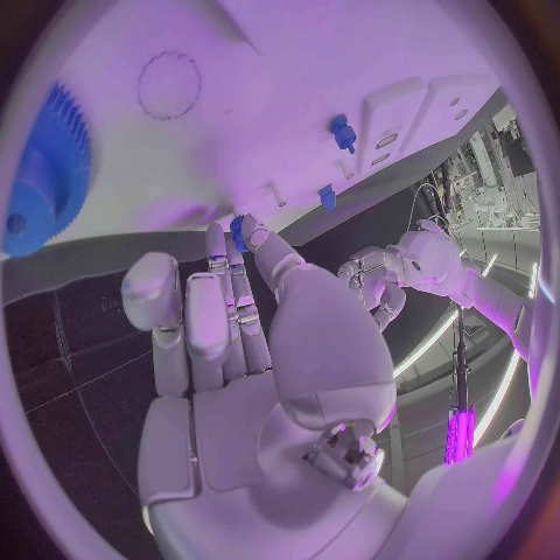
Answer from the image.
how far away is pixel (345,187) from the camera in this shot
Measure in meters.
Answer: 0.224 meters
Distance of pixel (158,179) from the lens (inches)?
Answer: 2.6 inches
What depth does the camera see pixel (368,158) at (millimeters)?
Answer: 134 millimeters
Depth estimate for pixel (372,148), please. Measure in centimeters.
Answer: 11.8 centimeters
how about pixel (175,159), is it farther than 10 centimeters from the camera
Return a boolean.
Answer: false
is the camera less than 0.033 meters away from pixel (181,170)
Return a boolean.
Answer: false
